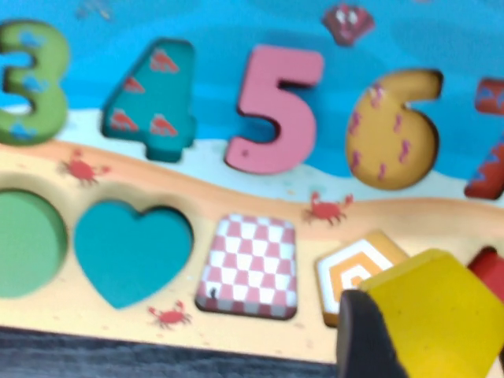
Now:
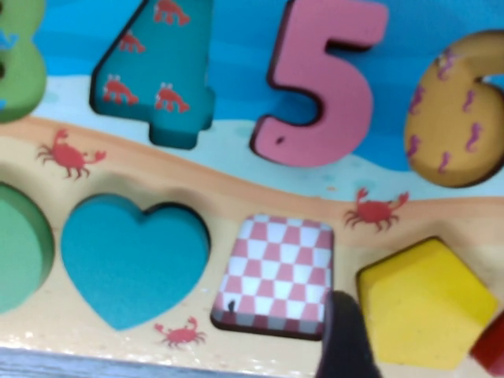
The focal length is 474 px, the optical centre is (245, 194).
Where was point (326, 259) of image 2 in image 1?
[290, 252]
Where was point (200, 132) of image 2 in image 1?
[183, 149]
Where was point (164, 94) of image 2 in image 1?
[157, 121]
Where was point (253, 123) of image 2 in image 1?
[225, 142]
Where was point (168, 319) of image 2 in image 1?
[159, 303]
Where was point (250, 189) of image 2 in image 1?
[225, 194]
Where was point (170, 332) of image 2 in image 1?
[161, 314]
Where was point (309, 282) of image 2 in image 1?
[277, 272]
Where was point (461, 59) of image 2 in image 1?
[388, 91]
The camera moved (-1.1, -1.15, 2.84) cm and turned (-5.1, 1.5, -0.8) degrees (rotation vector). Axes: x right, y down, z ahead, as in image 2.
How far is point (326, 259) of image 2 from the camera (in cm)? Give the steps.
In image 1: (290, 252)
Lens distortion: small
With the camera's turn undone = (290, 252) rotated by (5.1, -1.5, 0.8) degrees = (277, 210)
Parallax in x = 277 - 326 = -49 px
Pixels from centre = 277 - 245 = 32 px
Depth = (focal length * move right - pixels from centre * move ahead) / parallax = (474 * (-1.1) - 32 * 2.84) / (-49) = (-521.4 - 90.88) / (-49) = -612.28 / (-49) = 12.5 cm
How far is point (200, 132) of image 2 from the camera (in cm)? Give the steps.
In image 1: (183, 149)
Lens distortion: small
With the camera's turn undone = (183, 149) rotated by (5.1, -1.5, 0.8) degrees = (170, 105)
Parallax in x = 170 - 200 = -30 px
Pixels from centre = 170 - 245 = -75 px
Depth = (focal length * move right - pixels from centre * move ahead) / parallax = (474 * (-1.1) - (-75) * 2.84) / (-30) = (-521.4 - (-213)) / (-30) = -308.4 / (-30) = 10.3 cm
